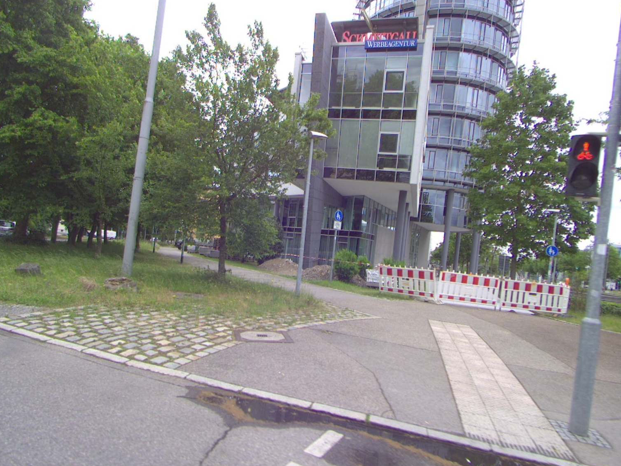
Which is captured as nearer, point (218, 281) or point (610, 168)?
point (610, 168)

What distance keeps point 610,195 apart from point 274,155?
7.08 metres

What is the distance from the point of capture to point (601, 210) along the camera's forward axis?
4149mm

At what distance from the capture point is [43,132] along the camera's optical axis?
11.4 meters

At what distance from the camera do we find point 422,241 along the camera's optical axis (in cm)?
5514

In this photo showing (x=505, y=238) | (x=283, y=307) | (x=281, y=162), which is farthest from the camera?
(x=505, y=238)

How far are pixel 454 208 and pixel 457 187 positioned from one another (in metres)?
2.69

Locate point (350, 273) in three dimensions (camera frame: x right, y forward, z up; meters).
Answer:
(1.67, 17.37, -1.66)

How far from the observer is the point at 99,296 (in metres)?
7.18

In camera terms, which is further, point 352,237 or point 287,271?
point 352,237

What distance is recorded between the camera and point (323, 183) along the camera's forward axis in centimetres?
2733

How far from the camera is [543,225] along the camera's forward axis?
2281cm

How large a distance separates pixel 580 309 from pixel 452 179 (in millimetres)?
29472

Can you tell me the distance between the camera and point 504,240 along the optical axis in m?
22.8

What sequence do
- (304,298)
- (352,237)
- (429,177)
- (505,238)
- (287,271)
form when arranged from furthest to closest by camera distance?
(429,177) > (352,237) > (505,238) > (287,271) > (304,298)

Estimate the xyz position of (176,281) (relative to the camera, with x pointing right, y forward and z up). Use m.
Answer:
(-3.58, 10.62, -1.25)

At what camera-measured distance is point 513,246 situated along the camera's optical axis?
71.7 ft

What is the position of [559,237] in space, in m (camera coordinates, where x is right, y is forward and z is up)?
(12.57, 21.31, -0.22)

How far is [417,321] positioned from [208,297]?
4.57m

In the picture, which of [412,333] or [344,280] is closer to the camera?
[412,333]

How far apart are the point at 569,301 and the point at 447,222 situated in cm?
3105

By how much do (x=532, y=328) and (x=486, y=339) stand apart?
3075 mm

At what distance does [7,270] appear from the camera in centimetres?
865
